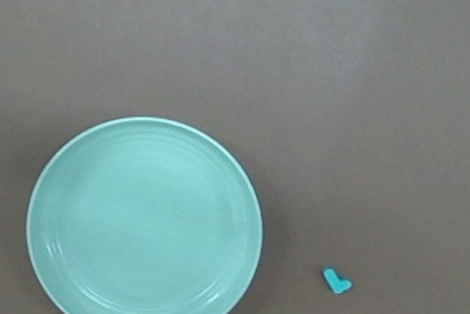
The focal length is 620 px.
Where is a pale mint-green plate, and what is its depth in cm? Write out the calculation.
Location: (146, 215)
Edges: (27, 230), (261, 230)
Size in the image = 261 - 27 = 234 px
Real size ~ 19.8 cm
Depth = focal length * real size / size in the image = 620 * 19.8 / 234 = 52.5 cm
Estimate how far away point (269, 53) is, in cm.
51.7
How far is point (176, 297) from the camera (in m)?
0.553
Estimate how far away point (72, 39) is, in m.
0.519
